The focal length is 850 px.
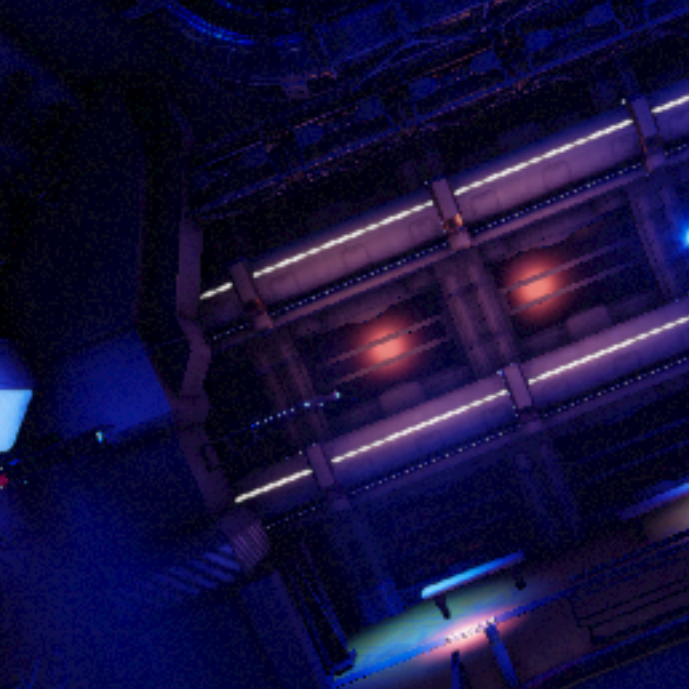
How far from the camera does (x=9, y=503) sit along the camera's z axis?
1675 centimetres

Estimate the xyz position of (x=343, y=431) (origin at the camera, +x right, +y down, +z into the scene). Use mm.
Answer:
(62, 2291, 21532)

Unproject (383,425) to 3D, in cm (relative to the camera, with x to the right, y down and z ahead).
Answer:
(101, 205, 2048)

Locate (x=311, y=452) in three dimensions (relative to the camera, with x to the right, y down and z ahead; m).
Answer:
(-0.70, 2.68, 20.46)

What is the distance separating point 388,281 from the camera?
2110 centimetres

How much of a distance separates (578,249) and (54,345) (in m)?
12.2

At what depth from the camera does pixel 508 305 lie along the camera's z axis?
21312 millimetres

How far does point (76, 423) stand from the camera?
17.7 m

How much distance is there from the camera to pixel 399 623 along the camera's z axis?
65.2ft

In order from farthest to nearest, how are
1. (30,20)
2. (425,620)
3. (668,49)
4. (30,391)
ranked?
(668,49), (425,620), (30,391), (30,20)

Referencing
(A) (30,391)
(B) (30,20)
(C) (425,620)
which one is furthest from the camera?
(C) (425,620)

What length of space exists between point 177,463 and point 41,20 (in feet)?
26.3

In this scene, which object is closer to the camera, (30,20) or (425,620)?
(30,20)

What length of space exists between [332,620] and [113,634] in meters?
4.98

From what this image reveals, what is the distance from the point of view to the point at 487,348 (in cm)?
2095

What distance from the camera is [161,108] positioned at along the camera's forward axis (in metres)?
18.4

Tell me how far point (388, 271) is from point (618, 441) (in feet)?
23.5

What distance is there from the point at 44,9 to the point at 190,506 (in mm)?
8984

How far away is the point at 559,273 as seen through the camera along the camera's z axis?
2131 centimetres

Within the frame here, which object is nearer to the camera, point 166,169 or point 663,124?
point 166,169

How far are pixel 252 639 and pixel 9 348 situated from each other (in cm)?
717

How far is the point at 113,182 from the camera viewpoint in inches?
699

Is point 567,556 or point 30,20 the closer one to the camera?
point 30,20
